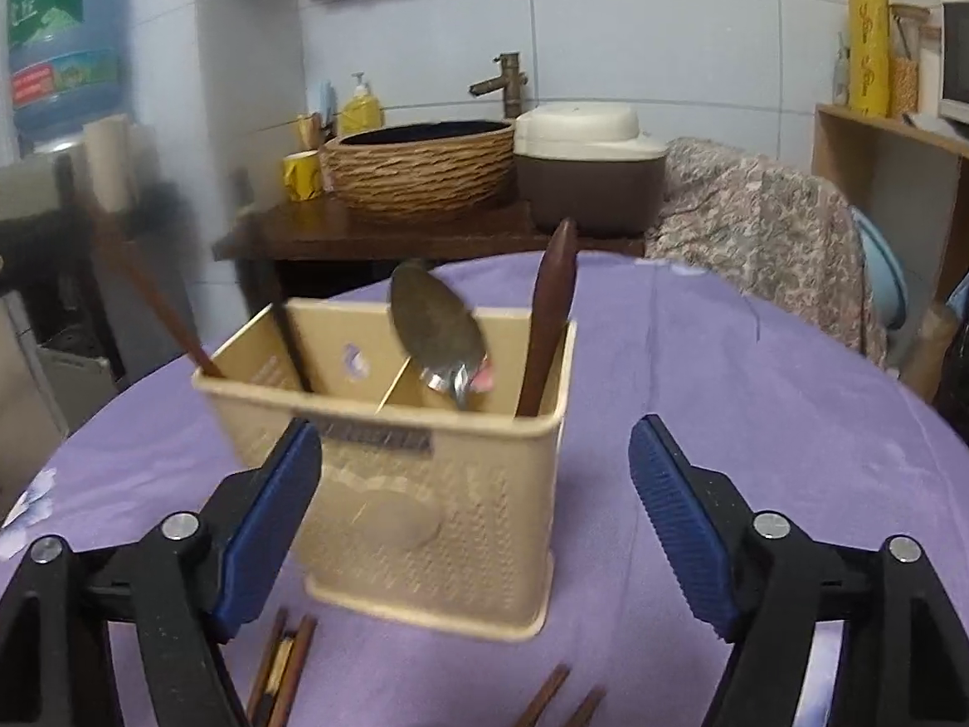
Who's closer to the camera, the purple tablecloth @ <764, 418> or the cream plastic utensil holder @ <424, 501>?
The cream plastic utensil holder is closer.

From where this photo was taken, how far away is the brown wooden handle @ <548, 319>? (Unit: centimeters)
I'd say 19.0 cm.

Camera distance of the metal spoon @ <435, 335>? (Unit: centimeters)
Its depth is about 20.8 cm.

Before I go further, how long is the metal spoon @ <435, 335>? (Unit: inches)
It measures roughly 2.6 in.

